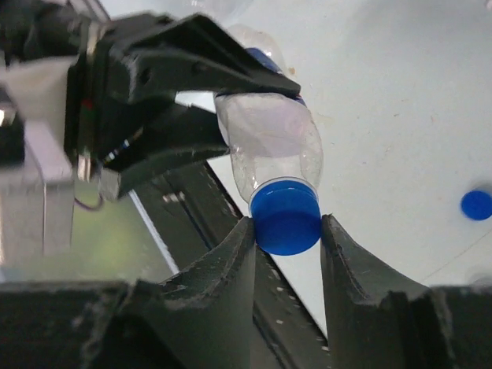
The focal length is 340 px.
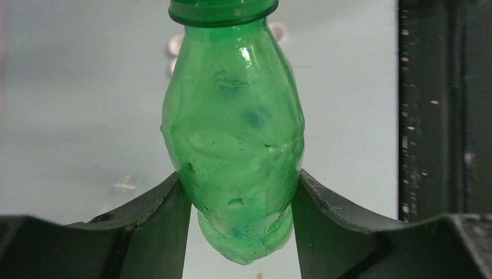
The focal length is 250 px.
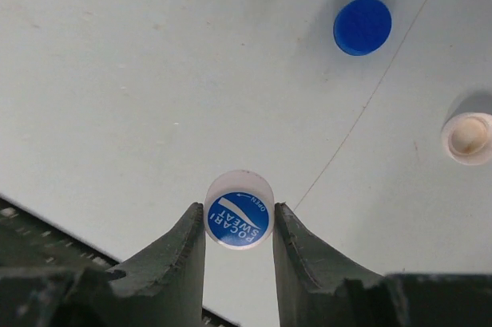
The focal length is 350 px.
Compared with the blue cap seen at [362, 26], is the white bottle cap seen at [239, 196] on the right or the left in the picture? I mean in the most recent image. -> left
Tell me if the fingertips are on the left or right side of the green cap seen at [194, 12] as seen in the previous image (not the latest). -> right
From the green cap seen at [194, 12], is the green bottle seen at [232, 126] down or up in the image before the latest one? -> down
